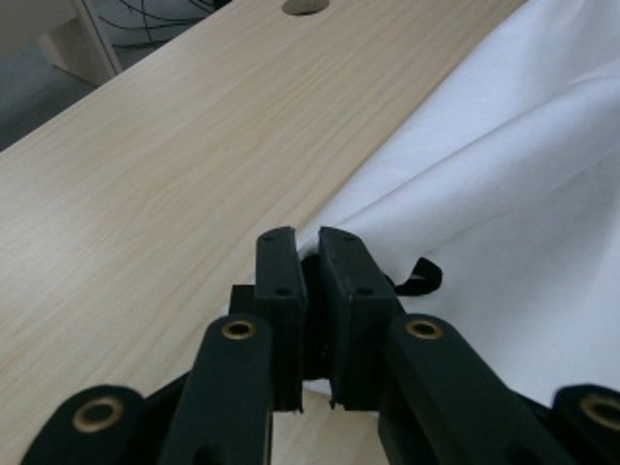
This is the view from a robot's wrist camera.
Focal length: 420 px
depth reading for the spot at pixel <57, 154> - 31.0 cm
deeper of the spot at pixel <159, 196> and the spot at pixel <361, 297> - The spot at pixel <159, 196>
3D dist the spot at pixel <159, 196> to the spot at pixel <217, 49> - 19.1 cm
